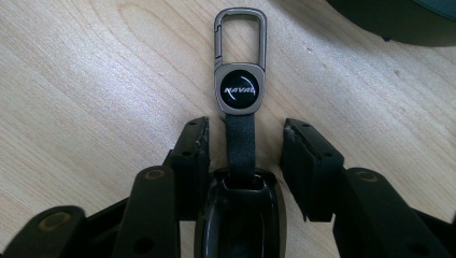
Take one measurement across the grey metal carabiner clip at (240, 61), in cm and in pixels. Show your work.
True size ≈ 2.1 cm
Opposite edges: (215, 61), (265, 61)
Size in the image = 265 - 215 = 50 px
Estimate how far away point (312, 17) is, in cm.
9.8
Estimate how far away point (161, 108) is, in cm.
10.6
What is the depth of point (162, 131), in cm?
10.8
